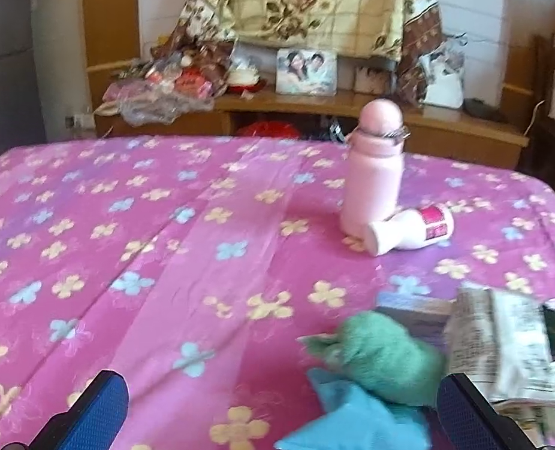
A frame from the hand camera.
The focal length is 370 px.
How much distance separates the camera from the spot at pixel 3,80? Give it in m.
1.266 m
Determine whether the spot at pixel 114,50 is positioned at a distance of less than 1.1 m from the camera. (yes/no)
no
